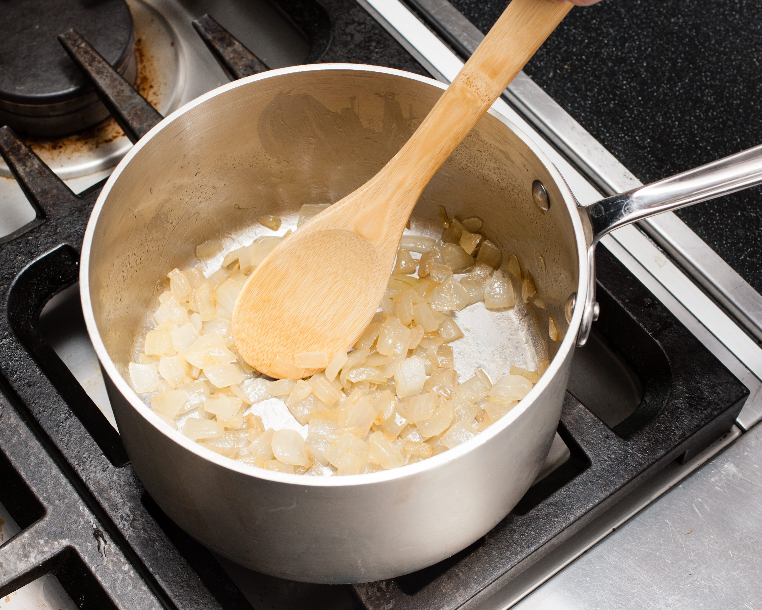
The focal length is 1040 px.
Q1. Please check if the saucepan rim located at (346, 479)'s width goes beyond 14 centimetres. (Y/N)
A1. Y

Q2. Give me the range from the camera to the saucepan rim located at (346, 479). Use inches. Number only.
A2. 14.3

